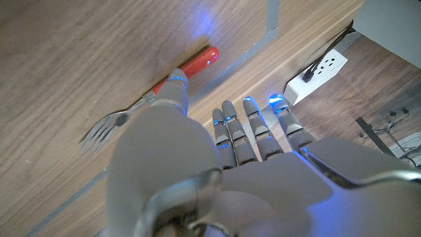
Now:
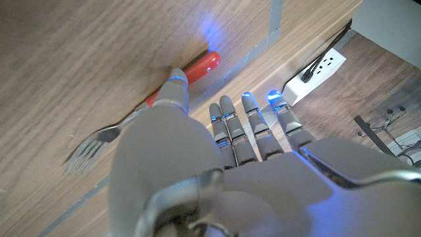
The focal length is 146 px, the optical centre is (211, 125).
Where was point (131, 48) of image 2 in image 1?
[141, 41]
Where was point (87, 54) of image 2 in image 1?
[105, 44]
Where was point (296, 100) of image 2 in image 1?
[297, 99]
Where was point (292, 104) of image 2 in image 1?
[293, 103]
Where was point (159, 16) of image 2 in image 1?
[165, 13]
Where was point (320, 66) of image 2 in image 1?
[321, 67]
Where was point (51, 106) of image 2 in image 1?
[74, 88]
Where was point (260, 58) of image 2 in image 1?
[259, 56]
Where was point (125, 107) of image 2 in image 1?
[134, 94]
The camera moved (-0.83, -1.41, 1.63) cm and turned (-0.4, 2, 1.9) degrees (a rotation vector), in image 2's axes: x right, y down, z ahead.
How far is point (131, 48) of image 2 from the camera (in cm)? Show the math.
Match in image 1: (141, 41)
Lens distortion: small, but non-square pixels can throw off triangulation
Depth by eye ≈ 10.9 cm
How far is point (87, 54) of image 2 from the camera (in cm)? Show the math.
Match in image 1: (105, 44)
Lens distortion: small, but non-square pixels can throw off triangulation
Depth by eye ≈ 9.7 cm
